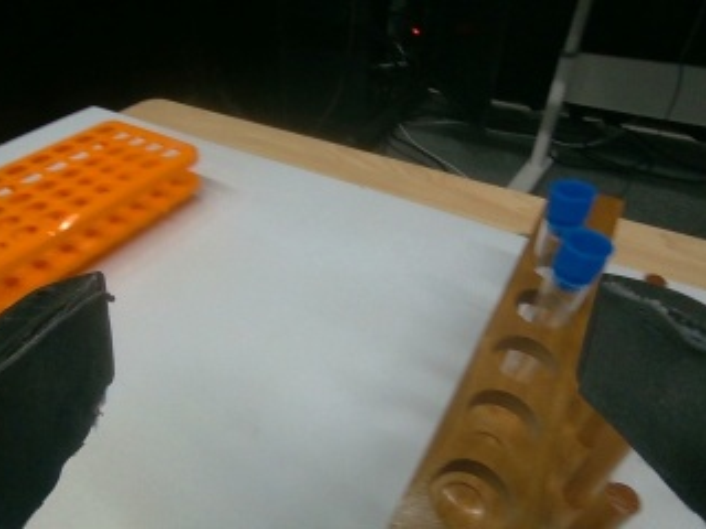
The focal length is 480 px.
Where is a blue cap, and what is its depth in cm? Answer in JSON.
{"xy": [585, 247], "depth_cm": 16.2}
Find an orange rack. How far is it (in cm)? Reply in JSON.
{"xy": [14, 228], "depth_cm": 33.0}
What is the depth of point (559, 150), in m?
1.73
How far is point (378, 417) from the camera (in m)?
0.26
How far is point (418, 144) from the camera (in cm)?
185.3
